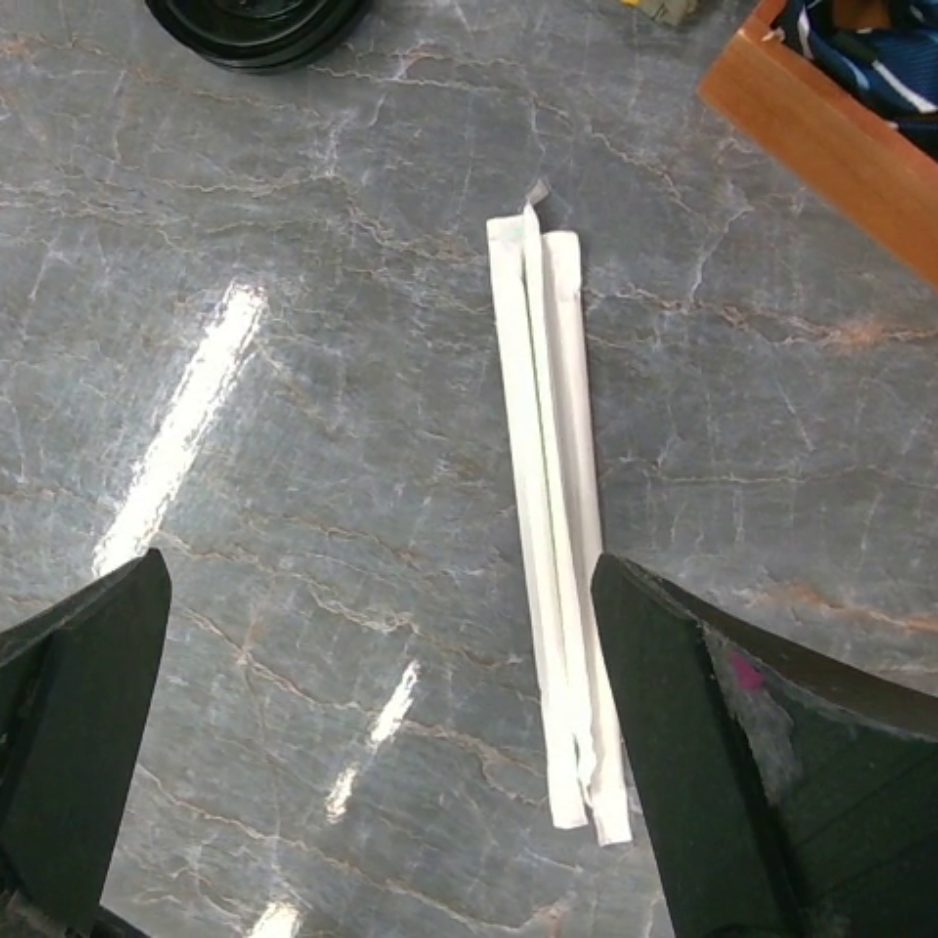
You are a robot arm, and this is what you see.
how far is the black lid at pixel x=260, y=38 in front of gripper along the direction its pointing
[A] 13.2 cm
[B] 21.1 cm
B
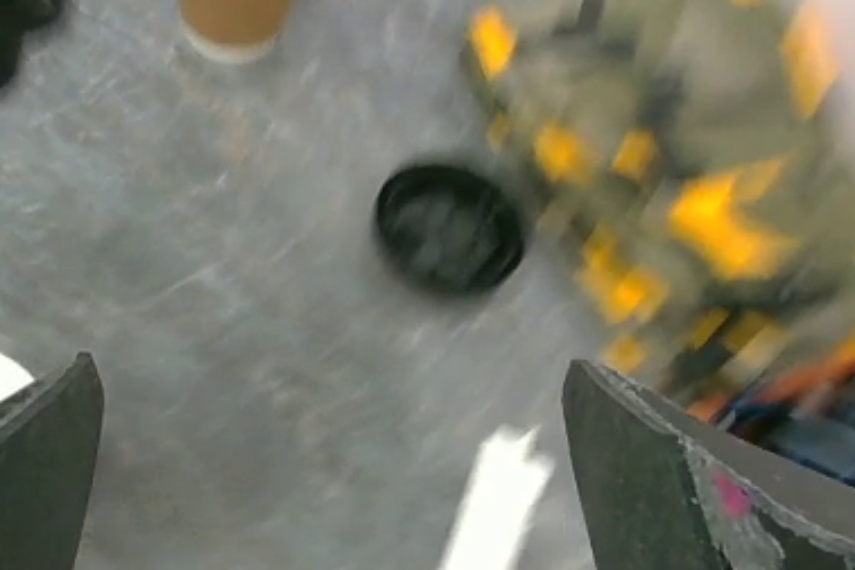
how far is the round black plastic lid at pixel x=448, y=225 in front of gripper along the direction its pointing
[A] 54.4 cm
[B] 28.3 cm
B
